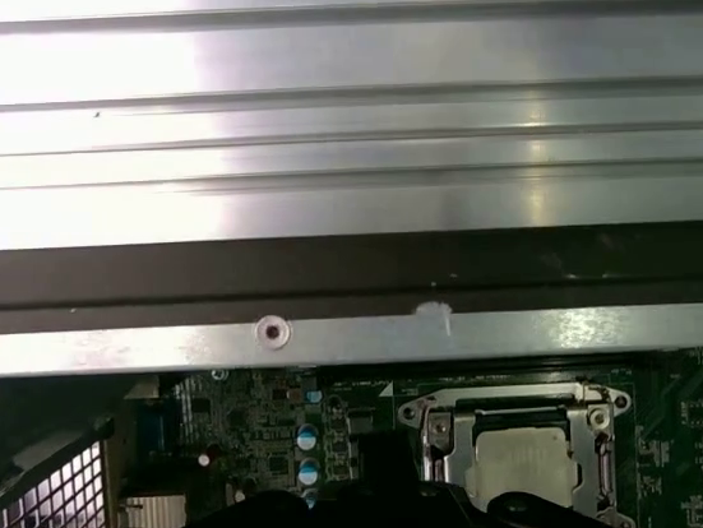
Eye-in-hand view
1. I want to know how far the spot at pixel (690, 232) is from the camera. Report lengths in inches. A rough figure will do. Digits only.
3
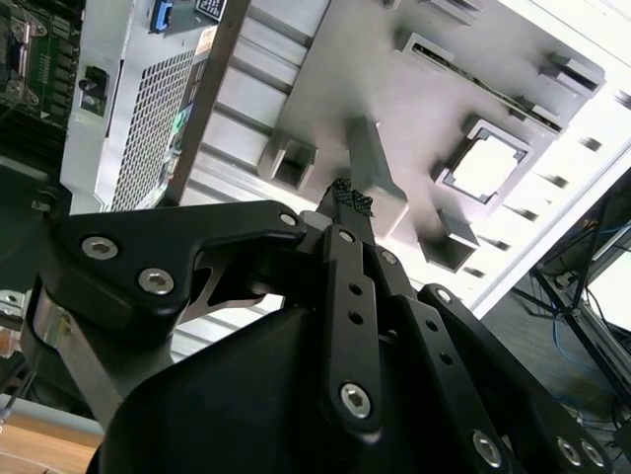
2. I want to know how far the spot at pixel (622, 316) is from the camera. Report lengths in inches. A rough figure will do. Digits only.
53
